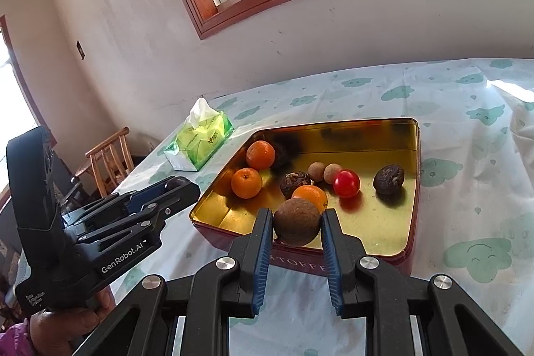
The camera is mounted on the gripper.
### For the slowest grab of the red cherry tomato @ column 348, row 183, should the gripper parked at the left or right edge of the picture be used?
left

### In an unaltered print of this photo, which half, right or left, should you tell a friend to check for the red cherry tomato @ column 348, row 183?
right

